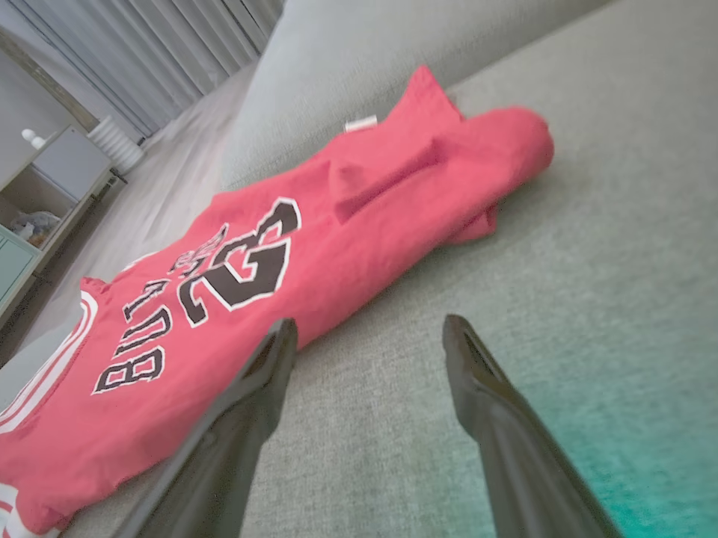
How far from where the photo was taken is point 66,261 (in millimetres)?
2242

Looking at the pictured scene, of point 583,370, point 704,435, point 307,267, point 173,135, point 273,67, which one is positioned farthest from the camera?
point 173,135

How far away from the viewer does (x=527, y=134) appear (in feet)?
0.449

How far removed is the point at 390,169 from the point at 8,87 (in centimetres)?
352.1

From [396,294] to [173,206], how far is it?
1.888 m

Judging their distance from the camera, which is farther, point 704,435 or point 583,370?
point 583,370

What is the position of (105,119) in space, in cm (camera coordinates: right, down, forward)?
(-206.8, -122.0, 307.5)

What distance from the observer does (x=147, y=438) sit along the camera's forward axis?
0.147 meters

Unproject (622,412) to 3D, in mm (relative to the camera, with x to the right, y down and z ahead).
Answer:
(66, 36, 87)

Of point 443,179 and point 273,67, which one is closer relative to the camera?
point 443,179

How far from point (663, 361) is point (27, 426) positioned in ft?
1.136

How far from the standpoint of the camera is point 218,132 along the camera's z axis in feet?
7.323

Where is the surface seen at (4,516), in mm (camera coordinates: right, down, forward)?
(-192, 133, 180)

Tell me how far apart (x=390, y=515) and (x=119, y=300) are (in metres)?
0.294

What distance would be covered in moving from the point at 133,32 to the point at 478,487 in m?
3.985

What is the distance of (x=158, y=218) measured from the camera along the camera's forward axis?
1.802 m

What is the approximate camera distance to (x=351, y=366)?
13.7 centimetres

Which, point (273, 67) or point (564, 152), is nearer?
point (564, 152)

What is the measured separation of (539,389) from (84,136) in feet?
10.641

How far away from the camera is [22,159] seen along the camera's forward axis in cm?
238.8

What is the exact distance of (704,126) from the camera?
12.9cm

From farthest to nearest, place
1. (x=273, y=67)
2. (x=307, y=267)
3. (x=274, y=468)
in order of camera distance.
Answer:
(x=273, y=67) > (x=307, y=267) > (x=274, y=468)

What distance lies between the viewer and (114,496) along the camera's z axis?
160 millimetres
